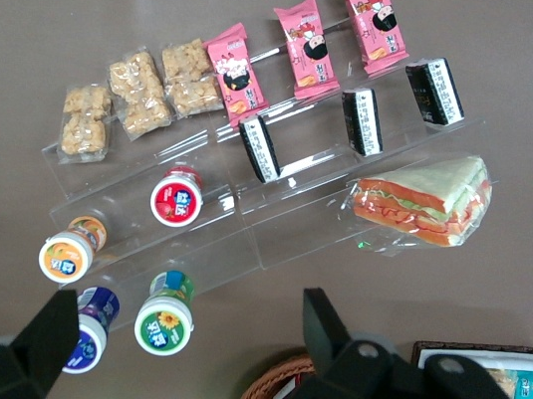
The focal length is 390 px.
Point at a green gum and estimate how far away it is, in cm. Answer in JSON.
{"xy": [161, 328], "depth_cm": 37.0}
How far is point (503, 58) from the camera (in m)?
0.552
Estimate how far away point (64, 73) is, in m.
0.563
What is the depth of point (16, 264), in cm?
60.6
